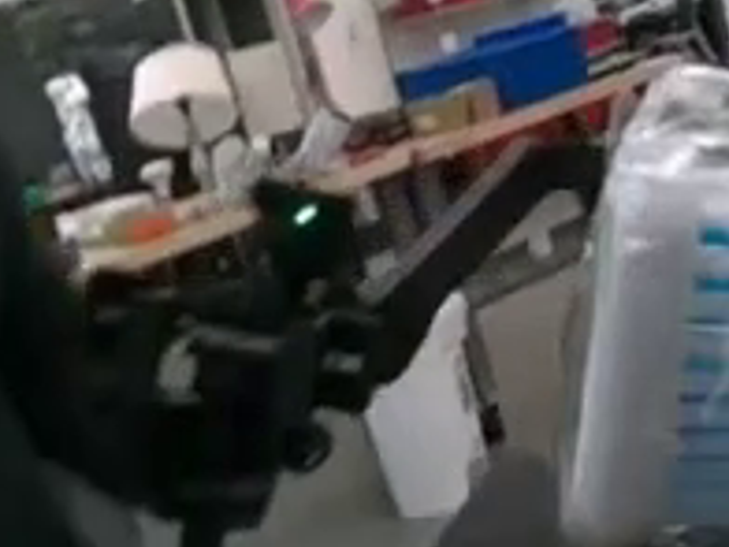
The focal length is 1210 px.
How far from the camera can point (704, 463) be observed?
0.264 ft

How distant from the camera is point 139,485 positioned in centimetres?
85.5

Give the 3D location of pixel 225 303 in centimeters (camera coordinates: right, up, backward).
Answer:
(-9.5, -2.1, -85.7)

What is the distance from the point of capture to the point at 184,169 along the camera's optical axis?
3.400 m

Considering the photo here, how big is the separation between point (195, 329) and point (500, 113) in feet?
10.270

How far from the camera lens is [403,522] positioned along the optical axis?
3510mm

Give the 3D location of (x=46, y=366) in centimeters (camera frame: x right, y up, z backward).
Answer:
(-21.3, -6.3, -83.9)

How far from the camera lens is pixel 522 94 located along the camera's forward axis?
392.9 cm

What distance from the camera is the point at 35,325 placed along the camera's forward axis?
0.828 meters

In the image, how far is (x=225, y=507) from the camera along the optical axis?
85.1 centimetres

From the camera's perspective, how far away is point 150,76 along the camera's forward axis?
325.4 centimetres

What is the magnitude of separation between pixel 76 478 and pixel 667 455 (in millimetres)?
813

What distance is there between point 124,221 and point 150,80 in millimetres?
396

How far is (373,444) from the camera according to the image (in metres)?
3.972

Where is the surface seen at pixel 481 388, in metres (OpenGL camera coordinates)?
(0.365, -0.355, -3.693)
